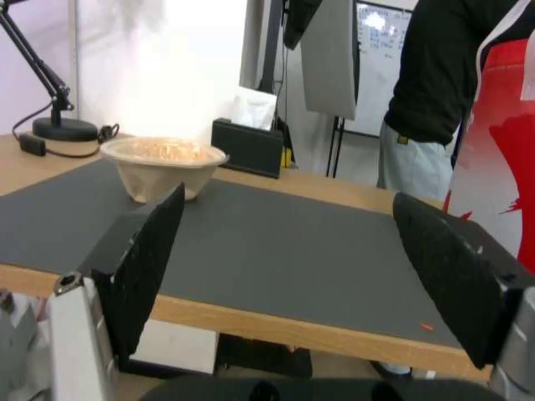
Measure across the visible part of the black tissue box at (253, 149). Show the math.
Real size ~ 19.1 cm
Opposite edges: (212, 140), (281, 155)
Size in pixels = sqrt((281 - 212)**2 + (155 - 140)**2) = 71 px
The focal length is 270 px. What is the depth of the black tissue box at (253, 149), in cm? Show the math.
Distance from the camera = focal length * real size / size in pixels = 270 * 19.1 / 71 = 72.6 cm
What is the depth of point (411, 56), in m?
1.270
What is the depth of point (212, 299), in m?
0.290
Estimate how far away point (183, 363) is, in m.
1.136
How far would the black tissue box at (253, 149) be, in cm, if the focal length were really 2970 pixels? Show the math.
Distance from the camera = focal length * real size / size in pixels = 2970 * 19.1 / 71 = 799.0 cm
